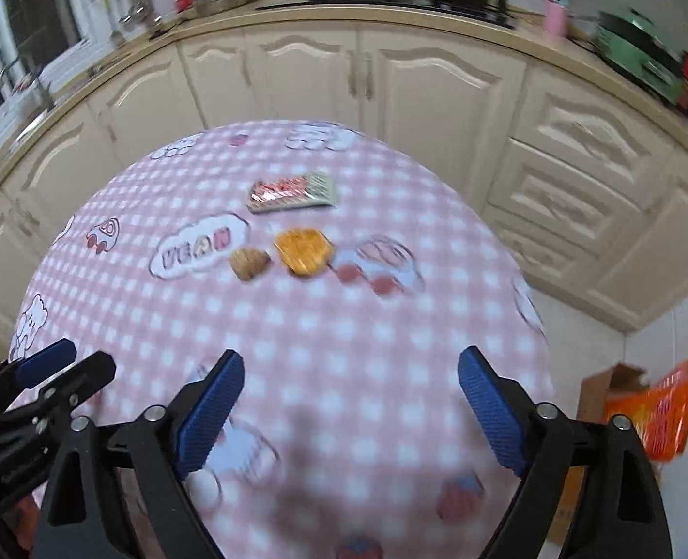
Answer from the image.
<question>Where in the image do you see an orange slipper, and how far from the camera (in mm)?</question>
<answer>Can't see any orange slipper.</answer>
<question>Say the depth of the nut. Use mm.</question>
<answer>Roughly 218 mm.</answer>
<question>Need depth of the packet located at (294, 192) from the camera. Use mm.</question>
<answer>Roughly 239 mm.</answer>
